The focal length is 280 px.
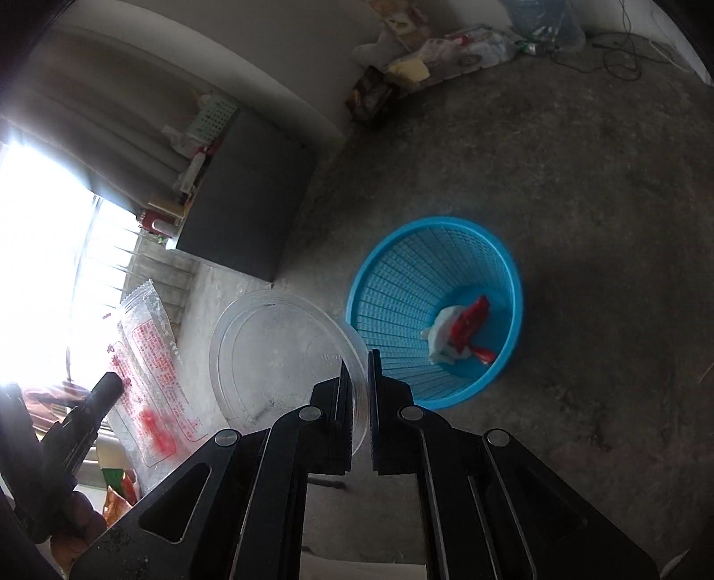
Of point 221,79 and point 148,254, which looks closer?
point 221,79

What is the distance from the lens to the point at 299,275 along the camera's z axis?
0.903 m

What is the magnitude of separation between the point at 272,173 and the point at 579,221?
3.201 feet

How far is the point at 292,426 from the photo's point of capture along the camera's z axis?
0.231 ft

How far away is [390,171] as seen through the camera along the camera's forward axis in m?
0.772

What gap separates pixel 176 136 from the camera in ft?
2.585

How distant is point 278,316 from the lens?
5.50 inches

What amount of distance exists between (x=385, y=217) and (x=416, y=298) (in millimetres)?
312

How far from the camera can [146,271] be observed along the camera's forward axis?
163.6 centimetres

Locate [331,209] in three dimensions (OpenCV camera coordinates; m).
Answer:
(-0.111, -0.288, 0.899)

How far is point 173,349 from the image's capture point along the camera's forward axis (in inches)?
6.43

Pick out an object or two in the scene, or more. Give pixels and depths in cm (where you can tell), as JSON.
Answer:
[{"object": "plastic bowl", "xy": [276, 353], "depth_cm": 14.4}, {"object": "blue basket", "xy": [508, 286]}]

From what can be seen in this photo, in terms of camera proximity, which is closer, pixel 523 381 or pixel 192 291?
pixel 523 381

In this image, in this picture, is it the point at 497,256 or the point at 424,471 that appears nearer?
the point at 424,471

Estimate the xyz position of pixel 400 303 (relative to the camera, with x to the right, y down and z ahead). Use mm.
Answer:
(66, 16, 490)

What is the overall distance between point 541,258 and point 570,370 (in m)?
0.219

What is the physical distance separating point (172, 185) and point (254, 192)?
0.426m

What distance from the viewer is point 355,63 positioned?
35.44 inches
